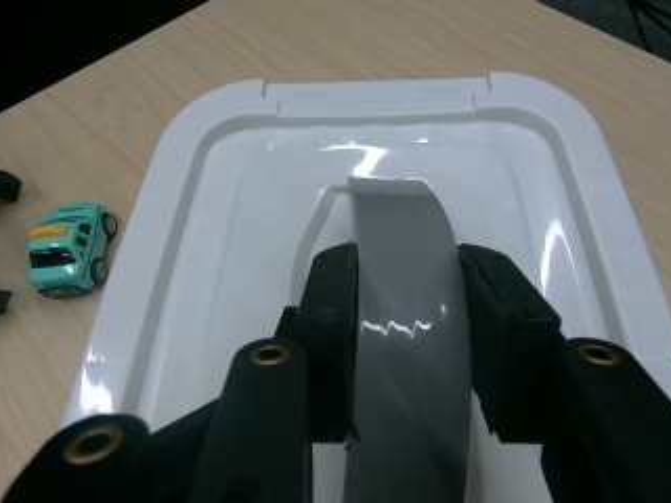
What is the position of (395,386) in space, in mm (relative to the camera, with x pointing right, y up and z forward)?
(12, -26, 87)

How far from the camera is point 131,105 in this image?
1.287ft

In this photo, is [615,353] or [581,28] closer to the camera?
[615,353]

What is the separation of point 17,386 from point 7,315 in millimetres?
52

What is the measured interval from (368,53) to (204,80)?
143 millimetres

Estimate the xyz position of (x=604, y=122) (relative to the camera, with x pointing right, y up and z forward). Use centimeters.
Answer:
(20.7, 9.9, 33.5)

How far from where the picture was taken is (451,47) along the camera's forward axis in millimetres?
393

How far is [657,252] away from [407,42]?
265 mm

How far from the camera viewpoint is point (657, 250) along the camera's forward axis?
27.7cm

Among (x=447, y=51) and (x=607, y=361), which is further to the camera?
(x=447, y=51)

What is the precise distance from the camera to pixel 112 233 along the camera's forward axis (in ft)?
1.060

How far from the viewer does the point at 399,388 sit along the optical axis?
8.7 cm

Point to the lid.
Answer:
(573, 210)

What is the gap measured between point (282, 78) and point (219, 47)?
77mm

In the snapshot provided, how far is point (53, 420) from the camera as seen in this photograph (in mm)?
267

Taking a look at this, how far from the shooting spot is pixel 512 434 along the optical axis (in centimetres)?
8.0

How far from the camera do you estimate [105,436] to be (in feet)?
0.207

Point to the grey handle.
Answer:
(407, 304)

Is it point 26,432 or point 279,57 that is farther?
point 279,57
